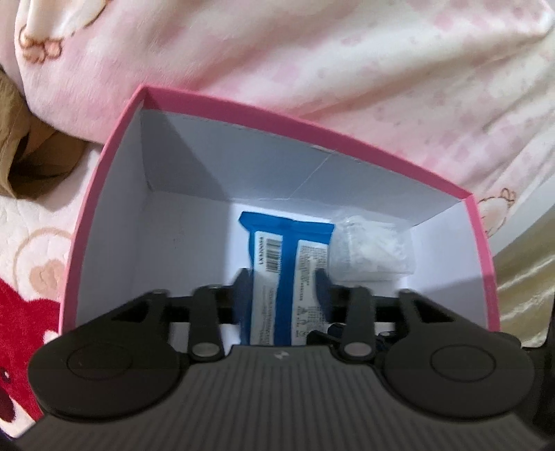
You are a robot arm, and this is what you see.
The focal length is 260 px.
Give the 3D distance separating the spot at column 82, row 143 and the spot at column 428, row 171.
Somewhere around 0.294 m.
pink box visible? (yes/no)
yes
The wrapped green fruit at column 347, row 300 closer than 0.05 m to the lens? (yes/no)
I can't find the wrapped green fruit in this picture.
